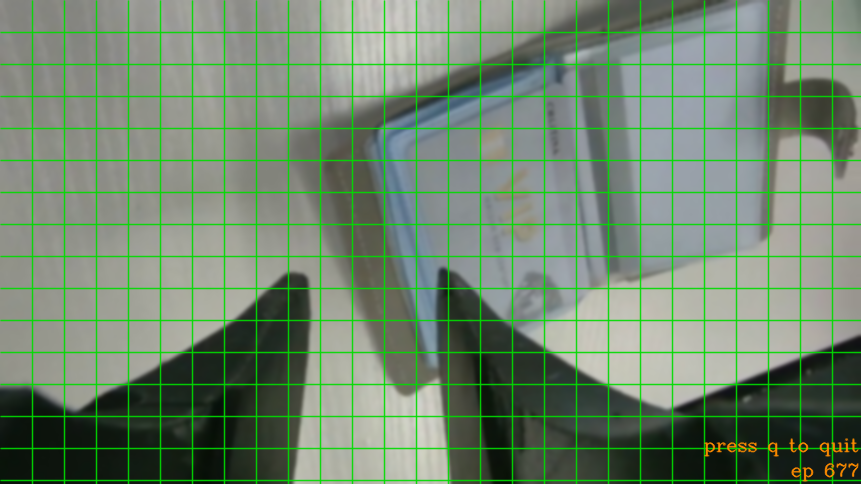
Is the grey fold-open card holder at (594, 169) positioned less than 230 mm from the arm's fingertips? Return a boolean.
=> true
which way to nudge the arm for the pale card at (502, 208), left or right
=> right
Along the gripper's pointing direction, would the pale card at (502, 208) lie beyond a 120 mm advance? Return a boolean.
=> false
